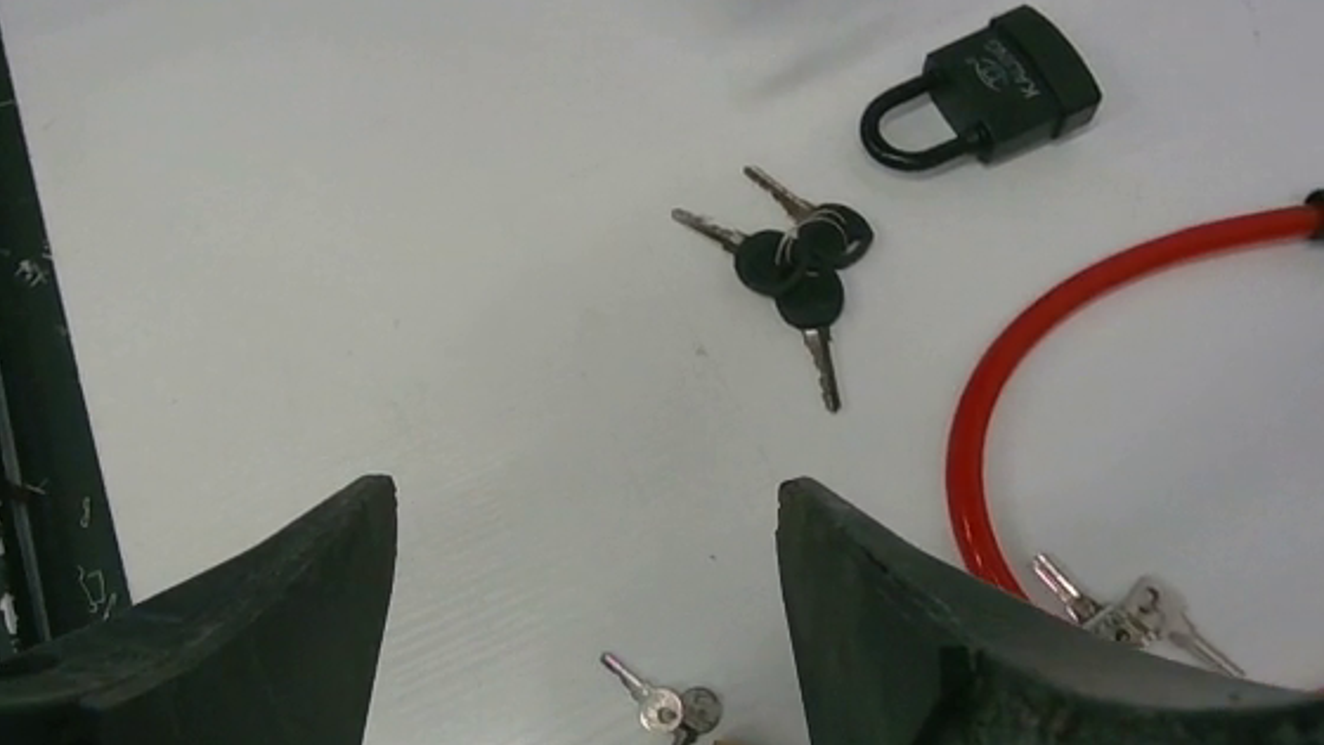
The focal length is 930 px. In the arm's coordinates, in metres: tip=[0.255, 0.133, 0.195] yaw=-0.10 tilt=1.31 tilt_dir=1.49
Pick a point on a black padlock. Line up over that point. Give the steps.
Black padlock: pixel (1010, 86)
Spot straight below the gripper: (639, 667)
Offset right in the image ≈ 0.155 m
Offset up in the image ≈ 0.217 m
Image right, in the arm's axes = (cos(yaw), sin(yaw)) = (cos(-0.10), sin(-0.10)) = (0.995, -0.100)
Image up, in the arm's axes = (-sin(yaw), cos(yaw)) = (0.100, 0.995)
Move = offset right · image right + offset up · image up = 0.155 · (0.995, -0.100) + 0.217 · (0.100, 0.995) = (0.176, 0.200) m
Goal = tip + move = (0.255, 0.133) + (0.176, 0.200) = (0.431, 0.333) m
Length of the move = √(0.176² + 0.200²) = 0.266 m
Already lined up (within 0.02 m)? 0.266 ≥ 0.02, so no
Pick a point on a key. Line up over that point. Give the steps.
Key: pixel (701, 701)
Spot straight below the gripper: (639, 667)
Offset right in the image ≈ 0.020 m
Offset up in the image ≈ -0.012 m
Image right, in the arm's axes = (cos(yaw), sin(yaw)) = (cos(-0.10), sin(-0.10)) = (0.995, -0.100)
Image up, in the arm's axes = (-sin(yaw), cos(yaw)) = (0.100, 0.995)
Move = offset right · image right + offset up · image up = 0.020 · (0.995, -0.100) + (-0.012) · (0.100, 0.995) = (0.019, -0.014) m
Goal = tip + move = (0.255, 0.133) + (0.019, -0.014) = (0.274, 0.119) m
Length of the move = √(0.019² + (-0.014)²) = 0.024 m
Already lined up (within 0.02 m)? 0.024 ≥ 0.02, so no
